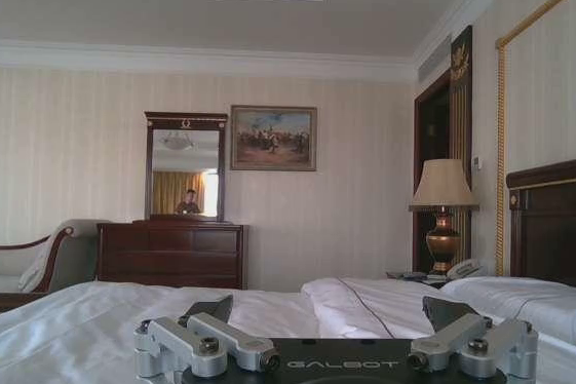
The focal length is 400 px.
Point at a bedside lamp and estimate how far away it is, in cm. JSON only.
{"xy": [443, 190], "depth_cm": 242.2}
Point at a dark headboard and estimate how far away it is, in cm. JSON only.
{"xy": [575, 208], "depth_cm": 162.8}
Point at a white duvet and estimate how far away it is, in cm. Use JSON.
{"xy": [60, 352], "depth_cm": 87.6}
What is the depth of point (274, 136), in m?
3.744
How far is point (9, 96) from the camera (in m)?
3.584
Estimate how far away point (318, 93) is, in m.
3.791
